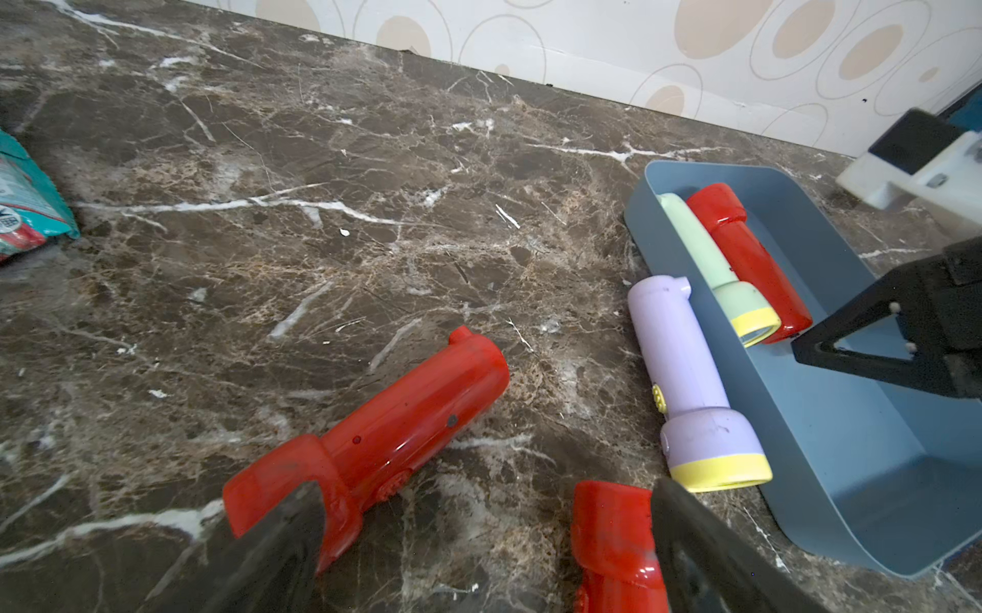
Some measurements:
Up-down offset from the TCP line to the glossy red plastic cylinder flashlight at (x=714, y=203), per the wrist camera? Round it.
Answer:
up 3 cm
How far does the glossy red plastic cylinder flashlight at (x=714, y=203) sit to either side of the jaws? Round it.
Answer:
right 18 cm
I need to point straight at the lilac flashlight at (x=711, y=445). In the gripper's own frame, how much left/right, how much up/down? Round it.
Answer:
right 11 cm / down 5 cm
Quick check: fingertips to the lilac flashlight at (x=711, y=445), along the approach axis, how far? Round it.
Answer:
about 6 cm
